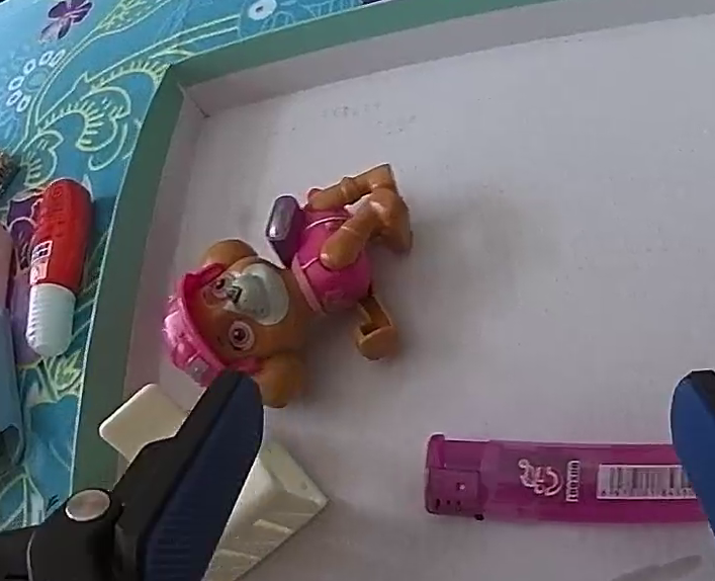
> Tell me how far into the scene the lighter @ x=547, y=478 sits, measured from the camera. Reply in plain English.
That's 13.7 cm.
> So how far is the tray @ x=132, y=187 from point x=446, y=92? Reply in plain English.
About 11.9 cm, straight-line.
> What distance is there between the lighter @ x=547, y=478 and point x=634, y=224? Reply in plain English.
It comes to 8.1 cm.
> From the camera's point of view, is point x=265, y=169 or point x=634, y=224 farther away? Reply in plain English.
Point x=265, y=169, it's more distant.
